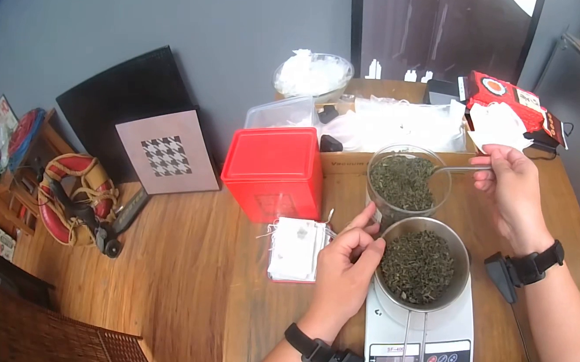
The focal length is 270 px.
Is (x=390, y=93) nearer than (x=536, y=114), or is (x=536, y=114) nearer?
(x=536, y=114)

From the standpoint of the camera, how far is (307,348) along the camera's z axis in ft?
0.866

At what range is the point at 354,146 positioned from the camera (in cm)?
43.7

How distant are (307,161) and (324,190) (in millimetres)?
123

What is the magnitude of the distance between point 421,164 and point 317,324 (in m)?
0.240

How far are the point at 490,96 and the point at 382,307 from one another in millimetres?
429

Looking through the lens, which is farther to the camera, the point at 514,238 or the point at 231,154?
the point at 231,154

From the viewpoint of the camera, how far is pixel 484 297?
298mm

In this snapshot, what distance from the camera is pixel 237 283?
39.3 centimetres

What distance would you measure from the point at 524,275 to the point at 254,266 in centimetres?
37.7

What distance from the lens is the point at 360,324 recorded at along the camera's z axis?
1.077 feet

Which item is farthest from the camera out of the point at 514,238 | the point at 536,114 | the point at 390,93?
the point at 390,93

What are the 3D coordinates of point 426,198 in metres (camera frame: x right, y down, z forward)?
(0.217, 0.026, 0.395)

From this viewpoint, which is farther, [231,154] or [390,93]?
[390,93]

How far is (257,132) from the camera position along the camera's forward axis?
390mm

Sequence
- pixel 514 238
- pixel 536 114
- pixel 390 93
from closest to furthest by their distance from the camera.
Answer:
1. pixel 514 238
2. pixel 536 114
3. pixel 390 93

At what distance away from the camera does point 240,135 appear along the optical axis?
39.4 centimetres

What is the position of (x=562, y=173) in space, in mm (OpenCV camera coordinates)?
(590, -38, 368)

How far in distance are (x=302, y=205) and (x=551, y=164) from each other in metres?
0.557

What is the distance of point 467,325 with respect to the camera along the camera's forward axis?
0.267m

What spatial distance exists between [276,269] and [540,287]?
351 millimetres

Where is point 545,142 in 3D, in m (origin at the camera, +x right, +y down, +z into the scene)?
(0.573, -0.113, 0.411)

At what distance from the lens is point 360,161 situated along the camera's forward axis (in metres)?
0.426
